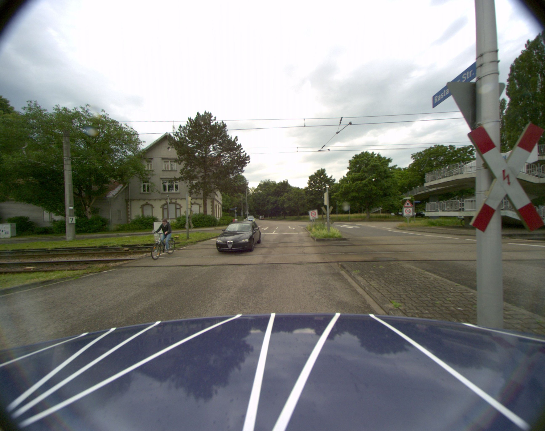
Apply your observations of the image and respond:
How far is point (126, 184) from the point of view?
26.1 metres

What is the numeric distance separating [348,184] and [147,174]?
3191 centimetres

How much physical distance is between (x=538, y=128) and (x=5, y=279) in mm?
12059

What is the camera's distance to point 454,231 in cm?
1311

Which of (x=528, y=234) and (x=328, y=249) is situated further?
(x=528, y=234)

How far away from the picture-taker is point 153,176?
3011 centimetres

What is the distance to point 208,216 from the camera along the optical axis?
2890cm

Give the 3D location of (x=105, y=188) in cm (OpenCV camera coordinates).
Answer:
(-2140, -365, 2429)

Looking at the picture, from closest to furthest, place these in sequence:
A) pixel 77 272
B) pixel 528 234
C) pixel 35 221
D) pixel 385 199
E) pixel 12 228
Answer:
pixel 77 272 → pixel 528 234 → pixel 12 228 → pixel 35 221 → pixel 385 199

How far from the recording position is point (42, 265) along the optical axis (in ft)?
27.5

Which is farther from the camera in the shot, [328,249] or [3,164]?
[3,164]

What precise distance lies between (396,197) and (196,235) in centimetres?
3530

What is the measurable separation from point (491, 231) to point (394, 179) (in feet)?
81.2

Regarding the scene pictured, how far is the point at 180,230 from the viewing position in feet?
82.3

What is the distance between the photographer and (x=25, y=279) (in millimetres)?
5702

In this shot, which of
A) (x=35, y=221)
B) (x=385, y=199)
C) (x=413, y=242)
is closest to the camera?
(x=413, y=242)

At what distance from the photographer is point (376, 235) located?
39.0ft

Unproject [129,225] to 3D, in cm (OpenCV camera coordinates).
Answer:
(-1914, 105, 2545)

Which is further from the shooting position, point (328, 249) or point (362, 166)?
point (362, 166)

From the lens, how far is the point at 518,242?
8.47 meters

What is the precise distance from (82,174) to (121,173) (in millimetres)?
3173

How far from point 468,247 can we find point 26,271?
17329 millimetres

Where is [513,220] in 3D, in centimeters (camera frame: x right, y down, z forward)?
(1793, 22, 1433)
